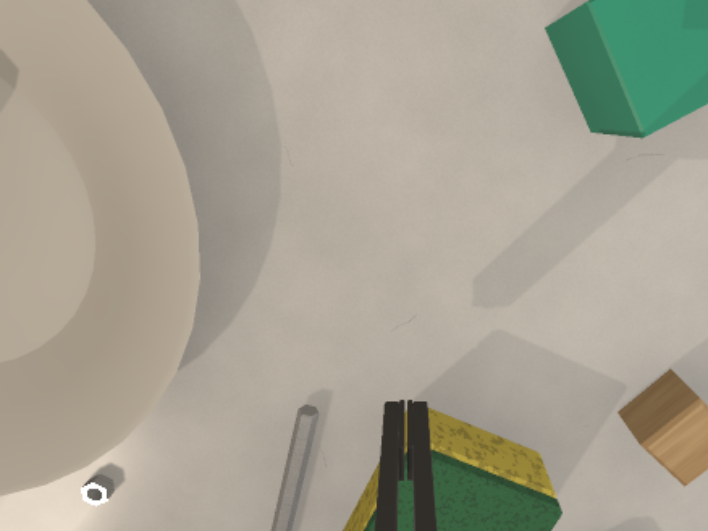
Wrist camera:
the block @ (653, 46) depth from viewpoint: 0.12 m
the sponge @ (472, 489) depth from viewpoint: 0.16 m
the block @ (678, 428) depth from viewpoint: 0.16 m
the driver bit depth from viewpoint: 0.18 m
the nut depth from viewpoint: 0.19 m
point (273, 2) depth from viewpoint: 0.15 m
